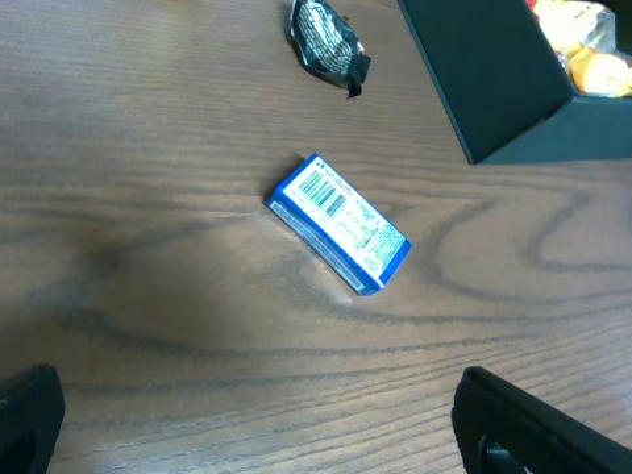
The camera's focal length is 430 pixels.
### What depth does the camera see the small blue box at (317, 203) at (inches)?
8.9in.

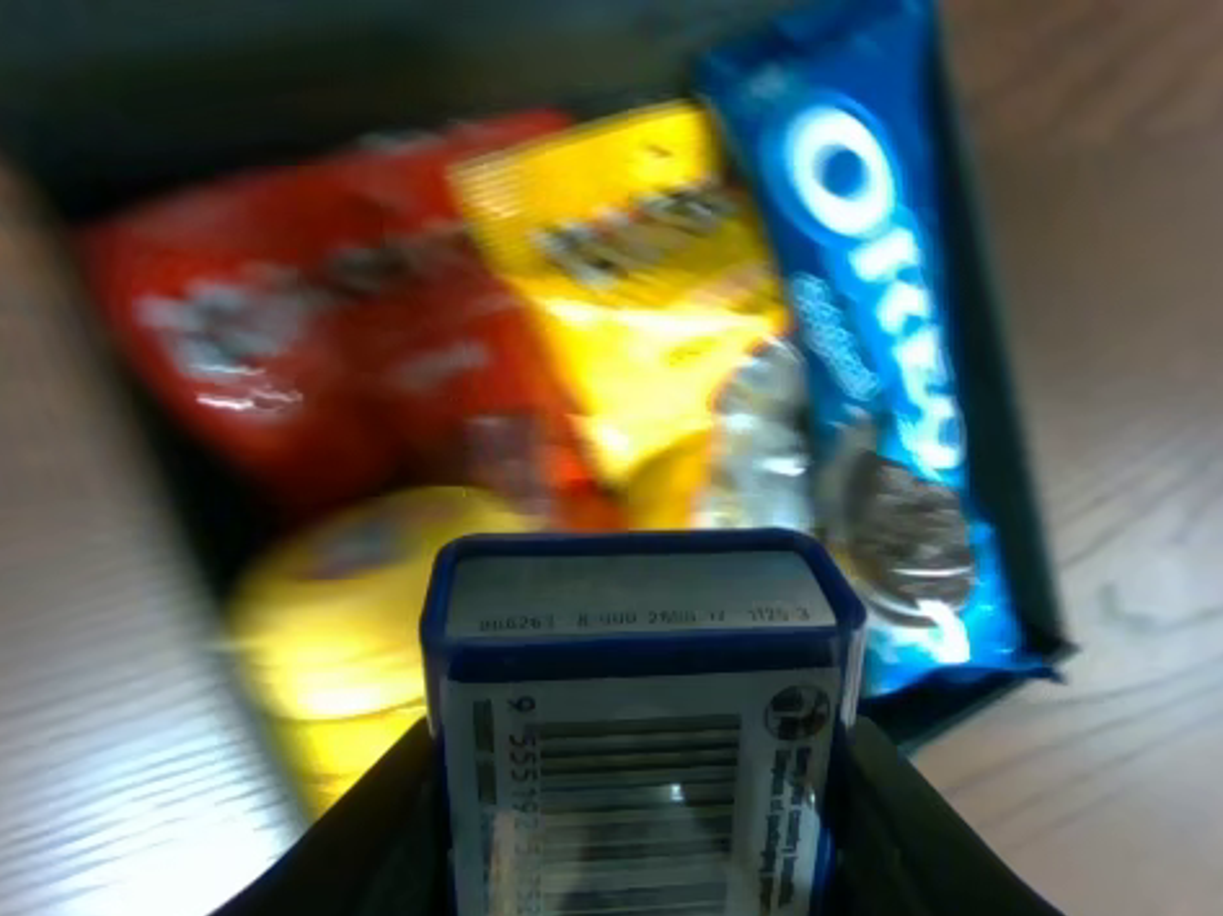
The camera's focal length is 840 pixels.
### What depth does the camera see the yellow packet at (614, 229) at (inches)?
7.9in.

